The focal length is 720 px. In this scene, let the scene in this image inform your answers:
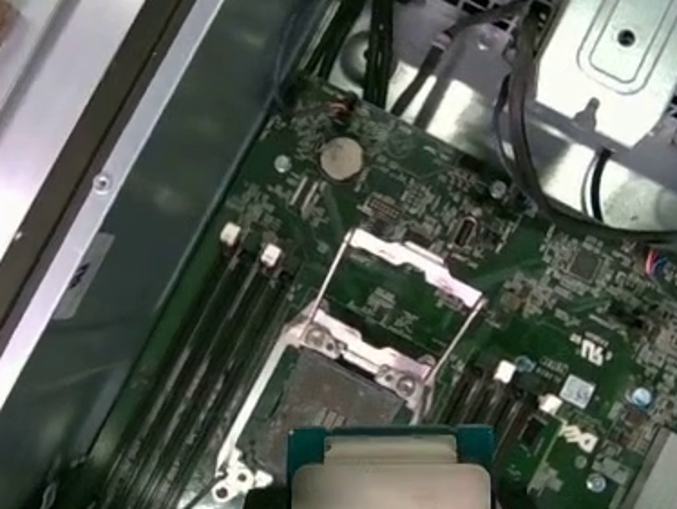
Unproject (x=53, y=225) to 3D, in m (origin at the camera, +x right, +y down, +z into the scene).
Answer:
(-0.073, -0.008, 0.186)

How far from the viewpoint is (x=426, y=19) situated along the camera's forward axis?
35.7cm

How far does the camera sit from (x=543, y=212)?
315mm

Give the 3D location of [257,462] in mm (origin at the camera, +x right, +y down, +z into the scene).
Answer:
(-36, 93, 326)

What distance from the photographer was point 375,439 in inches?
6.24

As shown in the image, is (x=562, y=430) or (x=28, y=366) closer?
(x=28, y=366)

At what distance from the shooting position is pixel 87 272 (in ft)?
0.741

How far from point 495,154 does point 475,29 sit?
2.45 inches

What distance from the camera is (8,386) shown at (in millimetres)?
184

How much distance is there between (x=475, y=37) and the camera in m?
0.349

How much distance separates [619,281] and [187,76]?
227mm

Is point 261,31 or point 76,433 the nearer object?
point 261,31

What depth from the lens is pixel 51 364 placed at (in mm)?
239

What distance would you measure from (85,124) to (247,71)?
0.105m

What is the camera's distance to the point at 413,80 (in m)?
0.351

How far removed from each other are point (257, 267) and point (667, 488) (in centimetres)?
20.7

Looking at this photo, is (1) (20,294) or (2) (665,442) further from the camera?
(2) (665,442)
